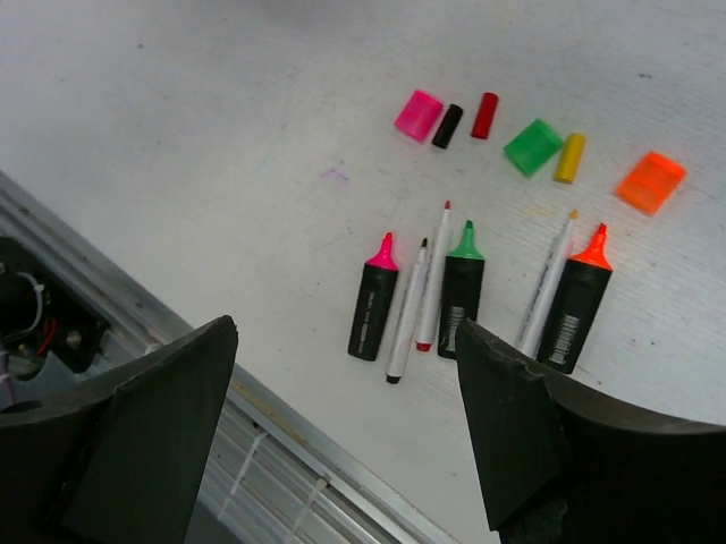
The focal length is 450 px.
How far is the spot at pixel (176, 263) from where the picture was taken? approx. 42.8 cm
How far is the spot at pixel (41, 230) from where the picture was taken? approx. 51.2 cm
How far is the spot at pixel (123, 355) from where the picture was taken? approx. 46.0 cm
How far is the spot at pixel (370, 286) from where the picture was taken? approx. 33.7 cm
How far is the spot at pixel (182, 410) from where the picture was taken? approx. 10.7 cm
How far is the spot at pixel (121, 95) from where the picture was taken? approx. 45.7 cm
